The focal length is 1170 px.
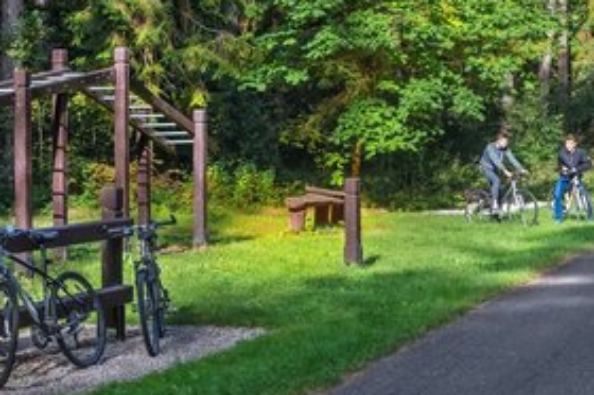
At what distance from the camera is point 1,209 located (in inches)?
893

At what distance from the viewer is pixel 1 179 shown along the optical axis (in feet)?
80.2

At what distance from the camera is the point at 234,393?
830 cm

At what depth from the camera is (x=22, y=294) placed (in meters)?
9.26

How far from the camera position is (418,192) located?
2766 centimetres

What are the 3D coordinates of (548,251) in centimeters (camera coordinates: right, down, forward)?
(355, 76, 1652)

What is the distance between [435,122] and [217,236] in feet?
27.3

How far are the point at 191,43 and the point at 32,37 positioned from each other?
4.01 meters

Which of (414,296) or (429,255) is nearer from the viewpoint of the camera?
(414,296)

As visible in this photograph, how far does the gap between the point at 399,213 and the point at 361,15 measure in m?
4.21

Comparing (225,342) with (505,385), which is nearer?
(505,385)

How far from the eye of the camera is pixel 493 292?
1315cm

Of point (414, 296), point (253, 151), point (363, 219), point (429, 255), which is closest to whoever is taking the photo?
point (414, 296)

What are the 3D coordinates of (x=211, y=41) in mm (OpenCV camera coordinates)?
(-1889, -3431, 25490)

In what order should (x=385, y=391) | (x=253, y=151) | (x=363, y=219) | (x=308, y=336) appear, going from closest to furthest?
(x=385, y=391) → (x=308, y=336) → (x=363, y=219) → (x=253, y=151)

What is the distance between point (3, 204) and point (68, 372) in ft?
46.8

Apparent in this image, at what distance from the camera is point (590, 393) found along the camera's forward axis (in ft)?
26.9

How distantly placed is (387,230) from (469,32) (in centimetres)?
637

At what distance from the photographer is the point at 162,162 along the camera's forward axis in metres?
27.4

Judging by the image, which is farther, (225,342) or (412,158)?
(412,158)

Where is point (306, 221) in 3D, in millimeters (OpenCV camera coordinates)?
(175, 434, 21186)

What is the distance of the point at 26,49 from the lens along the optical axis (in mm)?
21982

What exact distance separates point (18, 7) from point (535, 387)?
1663 centimetres
